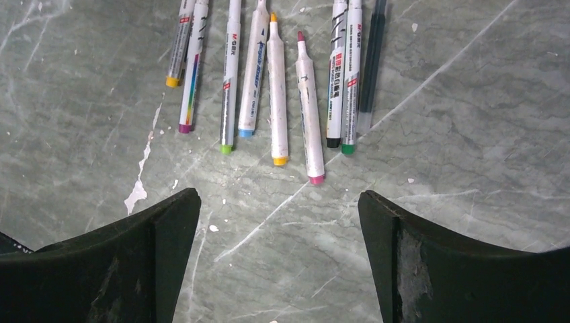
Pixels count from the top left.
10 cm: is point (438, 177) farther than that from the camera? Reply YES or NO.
YES
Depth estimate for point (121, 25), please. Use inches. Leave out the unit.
9.5
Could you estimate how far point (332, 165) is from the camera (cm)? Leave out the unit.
22.9
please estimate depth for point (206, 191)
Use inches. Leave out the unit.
10.1
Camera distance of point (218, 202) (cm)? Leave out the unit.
25.7
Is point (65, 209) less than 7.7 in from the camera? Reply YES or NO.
NO
